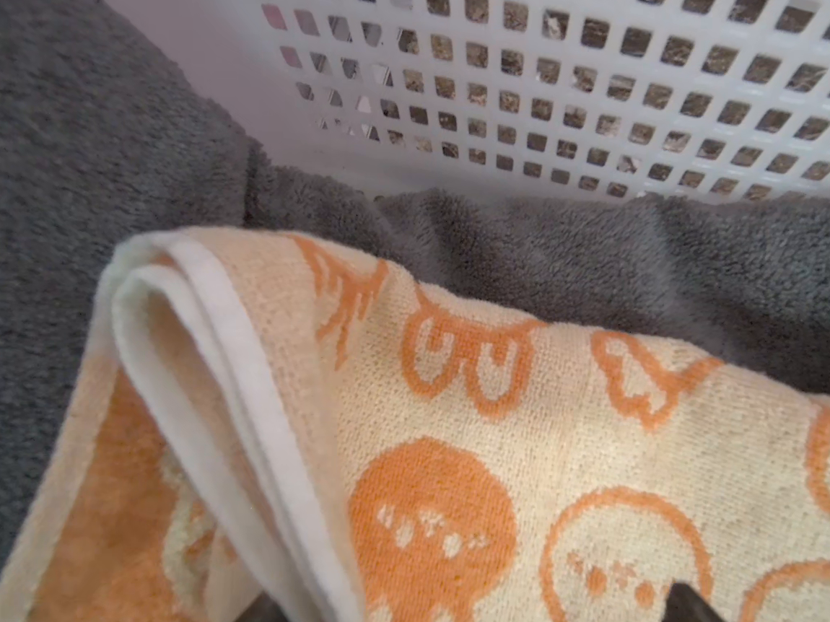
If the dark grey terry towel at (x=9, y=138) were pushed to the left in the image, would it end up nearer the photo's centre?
no
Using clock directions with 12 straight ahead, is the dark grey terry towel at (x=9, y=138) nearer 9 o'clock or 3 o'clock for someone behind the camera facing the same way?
9 o'clock
